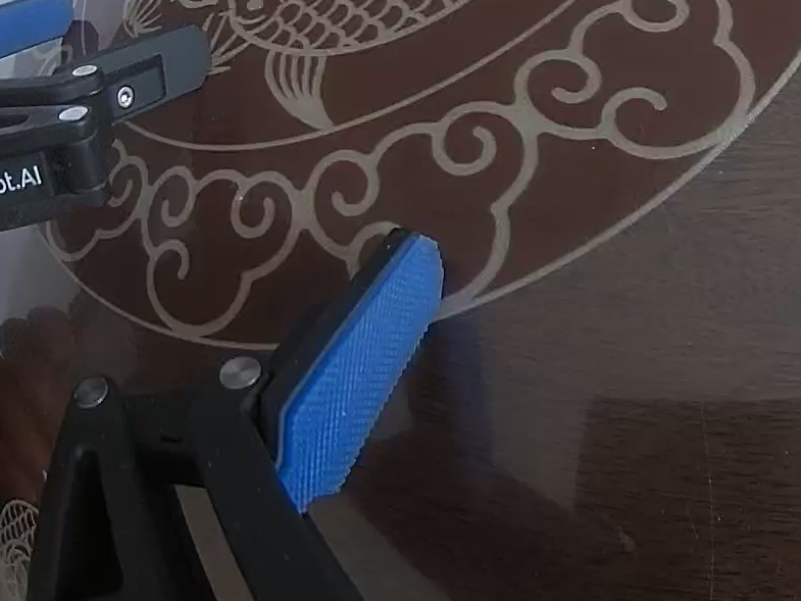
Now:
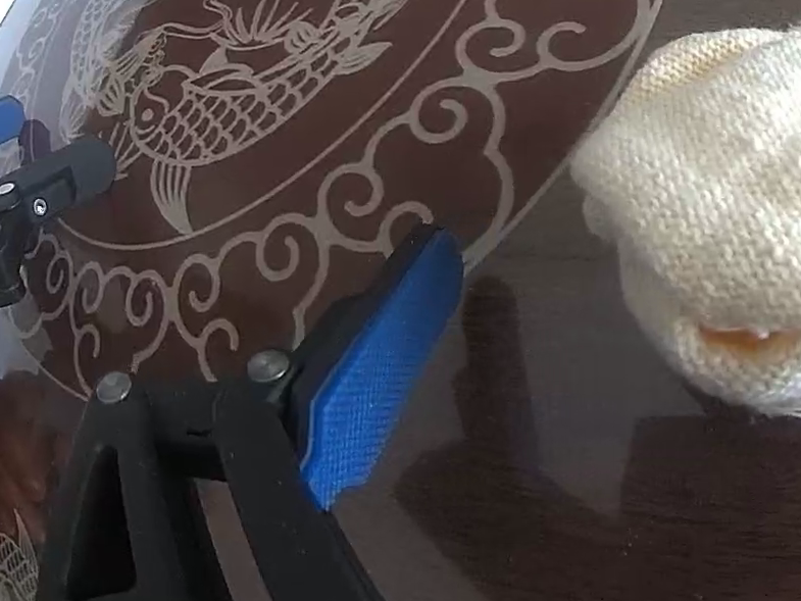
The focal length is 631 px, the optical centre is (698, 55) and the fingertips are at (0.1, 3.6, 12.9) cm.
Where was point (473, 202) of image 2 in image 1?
[712, 89]
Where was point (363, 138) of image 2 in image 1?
[567, 25]
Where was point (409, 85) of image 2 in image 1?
out of view
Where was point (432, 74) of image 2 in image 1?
out of view
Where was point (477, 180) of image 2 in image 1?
[712, 69]
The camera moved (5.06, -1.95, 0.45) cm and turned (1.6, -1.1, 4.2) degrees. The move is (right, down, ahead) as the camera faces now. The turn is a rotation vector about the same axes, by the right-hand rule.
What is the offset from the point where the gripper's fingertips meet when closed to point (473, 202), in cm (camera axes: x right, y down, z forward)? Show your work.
Same point in image 1: (712, 89)
Lens distortion: noticeable, but triangulation still works here
Without the rotation = (712, 89) rotated by (-1.6, 1.1, -4.2) degrees = (727, 105)
Shift in x = 727 − 473 = 254 px
Pixels from centre = 727 − 698 = 29 px
Depth = (focal length × move right − pixels from centre × move ahead) ÷ shift = (631 × 5.06 − 29 × 0.45) ÷ 254 = (3192.86 − 13.05) ÷ 254 = 3179.81 ÷ 254 = 12.5 cm
Right of the camera ≈ -4.8 cm
Down from the camera ≈ 3.1 cm
Offset = (right, down, depth) − fingertips = (-4.8, 3.1, 12.5) − (0.1, 3.6, 12.9) = (-4.9, -0.5, -0.4) cm
Between the fingers? maybe
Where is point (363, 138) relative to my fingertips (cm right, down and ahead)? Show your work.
Same point in image 1: (567, 25)
Lens distortion: too large to triangulate
Depth by eye ≈ 12.8 cm
Right of the camera ≈ -7.6 cm
Down from the camera ≈ 1.9 cm
Offset = (right, down, depth) − fingertips = (-7.6, 1.9, 12.8) − (0.1, 3.6, 12.9) = (-7.7, -1.7, -0.1) cm
Between the fingers? no
